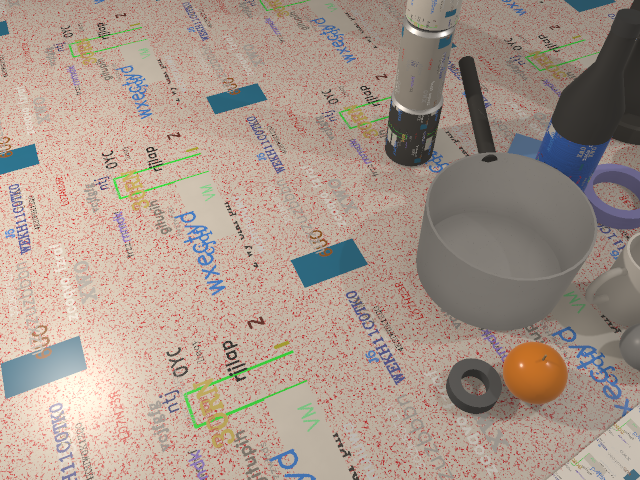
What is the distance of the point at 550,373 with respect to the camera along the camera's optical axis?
651 mm

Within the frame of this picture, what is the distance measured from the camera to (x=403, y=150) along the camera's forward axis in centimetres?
89.9

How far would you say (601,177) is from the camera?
897 mm

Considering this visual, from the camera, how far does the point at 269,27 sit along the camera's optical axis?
1.153m

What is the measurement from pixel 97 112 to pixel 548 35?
82.8 centimetres

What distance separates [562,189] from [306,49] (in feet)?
1.822

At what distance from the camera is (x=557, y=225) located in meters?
0.801

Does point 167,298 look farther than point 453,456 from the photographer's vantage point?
Yes

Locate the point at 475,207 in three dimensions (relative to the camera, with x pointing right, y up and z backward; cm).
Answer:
(22.0, 4.6, -85.9)

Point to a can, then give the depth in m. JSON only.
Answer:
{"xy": [411, 133], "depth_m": 0.869}

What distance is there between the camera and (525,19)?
1.173 meters

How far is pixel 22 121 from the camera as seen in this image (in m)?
0.986

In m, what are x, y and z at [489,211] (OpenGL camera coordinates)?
(0.242, 0.041, -0.864)

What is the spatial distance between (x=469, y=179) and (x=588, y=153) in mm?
148

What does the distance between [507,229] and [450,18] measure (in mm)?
297

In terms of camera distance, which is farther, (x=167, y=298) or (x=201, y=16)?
(x=201, y=16)

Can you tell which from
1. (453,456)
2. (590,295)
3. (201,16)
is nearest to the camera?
(453,456)

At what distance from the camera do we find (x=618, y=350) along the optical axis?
0.737 meters
